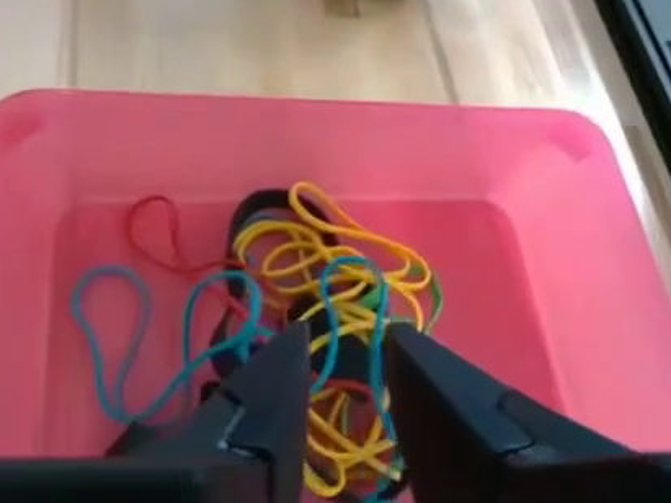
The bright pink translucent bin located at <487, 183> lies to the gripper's right.
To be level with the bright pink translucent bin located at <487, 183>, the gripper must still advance 18 centimetres.
